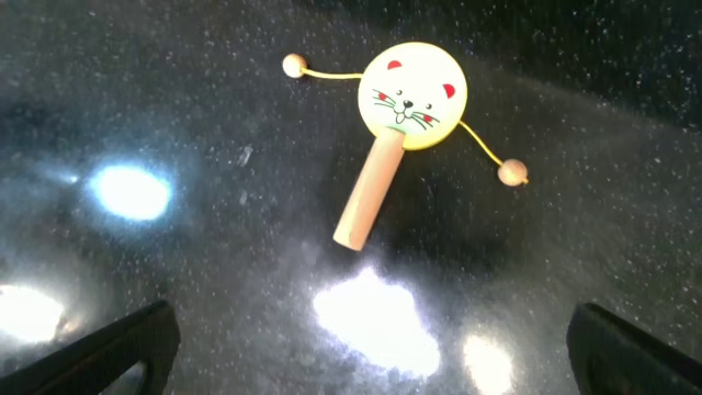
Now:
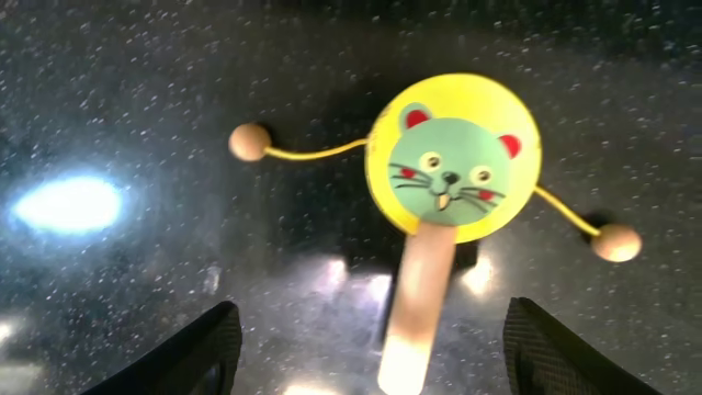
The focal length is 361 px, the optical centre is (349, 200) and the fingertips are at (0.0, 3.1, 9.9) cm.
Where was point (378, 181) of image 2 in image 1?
[363, 98]
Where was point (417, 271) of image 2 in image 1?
[375, 158]
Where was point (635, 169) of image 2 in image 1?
[535, 129]
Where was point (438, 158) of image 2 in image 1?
[402, 90]
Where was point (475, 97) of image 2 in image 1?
[432, 58]
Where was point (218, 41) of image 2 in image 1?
[293, 9]
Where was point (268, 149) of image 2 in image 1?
[303, 69]
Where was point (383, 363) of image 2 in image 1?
[339, 223]
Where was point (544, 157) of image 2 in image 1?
[473, 108]
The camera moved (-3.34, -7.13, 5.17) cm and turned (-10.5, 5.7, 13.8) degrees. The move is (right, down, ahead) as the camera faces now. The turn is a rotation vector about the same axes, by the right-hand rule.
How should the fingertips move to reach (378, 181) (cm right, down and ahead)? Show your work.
Same point in image 1: (363, 98)
Lens distortion: small
Without the rotation = (363, 98) rotated by (10.5, -5.7, -13.8) degrees = (292, 26)
Shift in y = 26 - 181 = -155 px
Pixels from centre = 26 - 200 = -174 px
Depth = (focal length × move down - pixels from centre × move ahead) / shift = (361 × (-7.13) - (-174) × 5.17) / (-155) = (-2573.93 - (-899.58)) / (-155) = -1674.35 / (-155) = 10.8 cm
Right of the camera = (x - centre x) × depth / focal length = (378 - 349) × 10.8 / 361 = 0.9 cm
Down from the camera = (y - centre y) × depth / focal length = (181 - 200) × 10.8 / 361 = -0.6 cm
Offset = (right, down, depth) - fingertips = (0.9, -0.6, 10.8) - (0.0, 3.1, 9.9) = (0.9, -3.7, 0.9) cm
Is that point where the fingertips would close? no
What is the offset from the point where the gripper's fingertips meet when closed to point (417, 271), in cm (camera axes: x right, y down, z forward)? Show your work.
Same point in image 1: (375, 158)
Lens distortion: small
Without the rotation = (375, 158) rotated by (10.5, -5.7, -13.8) degrees = (320, 88)
Shift in y = 88 - 271 = -183 px
Pixels from centre = 88 - 200 = -112 px
Depth = (focal length × move down - pixels from centre × move ahead) / shift = (361 × (-7.13) - (-112) × 5.17) / (-183) = (-2573.93 - (-579.04)) / (-183) = -1994.89 / (-183) = 10.9 cm
Right of the camera = (x - centre x) × depth / focal length = (417 - 349) × 10.9 / 361 = 2.1 cm
Down from the camera = (y - centre y) × depth / focal length = (271 - 200) × 10.9 / 361 = 2.1 cm
Offset = (right, down, depth) - fingertips = (2.1, 2.1, 10.9) - (0.0, 3.1, 9.9) = (2.1, -1.0, 1.0) cm
Is that point where the fingertips would close? maybe
